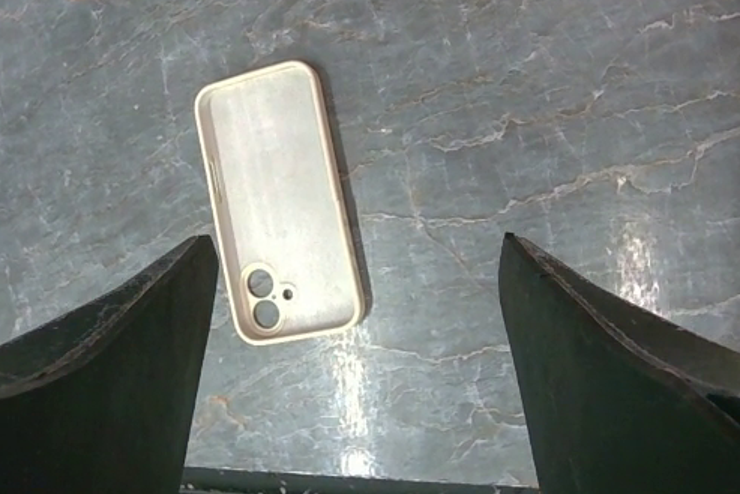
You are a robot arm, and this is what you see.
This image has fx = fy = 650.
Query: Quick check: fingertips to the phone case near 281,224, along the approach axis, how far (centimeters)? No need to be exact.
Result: 13 centimeters along the approach axis.
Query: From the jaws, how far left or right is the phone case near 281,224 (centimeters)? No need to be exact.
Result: 4 centimeters to the left, roughly.
